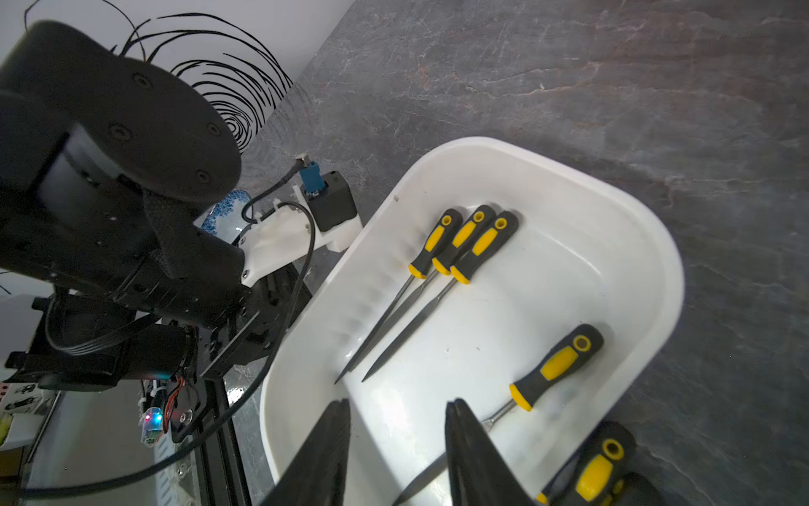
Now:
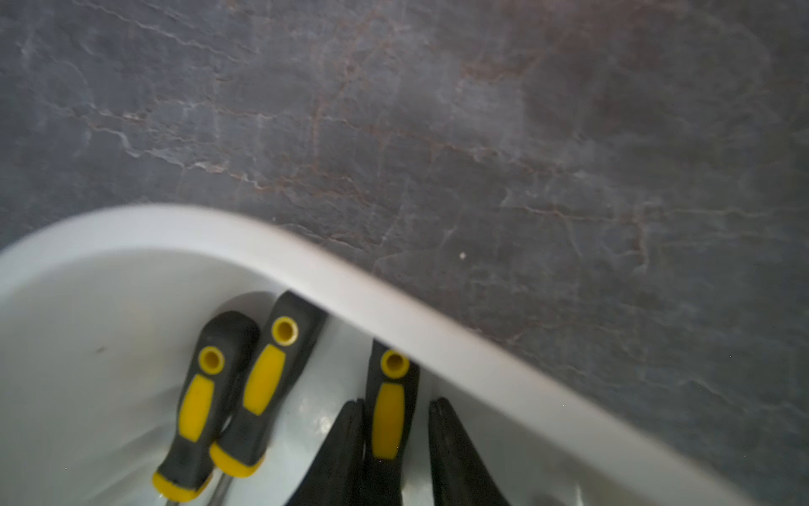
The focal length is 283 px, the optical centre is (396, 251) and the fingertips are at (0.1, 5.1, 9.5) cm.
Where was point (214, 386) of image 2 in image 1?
[444, 230]
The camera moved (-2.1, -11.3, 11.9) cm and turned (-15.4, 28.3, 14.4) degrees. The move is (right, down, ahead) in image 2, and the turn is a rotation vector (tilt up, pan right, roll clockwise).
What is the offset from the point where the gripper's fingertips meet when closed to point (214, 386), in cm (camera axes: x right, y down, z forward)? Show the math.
Match in image 1: (444, 230)
Lens distortion: small
Without the rotation = (444, 230) rotated by (15.4, -28.3, -14.4) degrees = (281, 152)
Disparity in y = 152 - 386 = -234 px
Pixels from centre = 152 - 251 = -99 px
Depth = (focal length · move down - pixels from centre · move ahead) / disparity = (283 · (-11.3) - (-99) · 11.9) / (-234) = (-3197.9 - (-1178.1)) / (-234) = -2019.8 / (-234) = 8.6 cm
Right of the camera ≈ -5.6 cm
Down from the camera ≈ 3.8 cm
From the fingertips = (right, down, depth) - fingertips = (-5.6, 3.8, 8.6) - (0.1, 5.1, 9.5) = (-5.7, -1.3, -0.9) cm
Would closing now pinch that exact spot? no
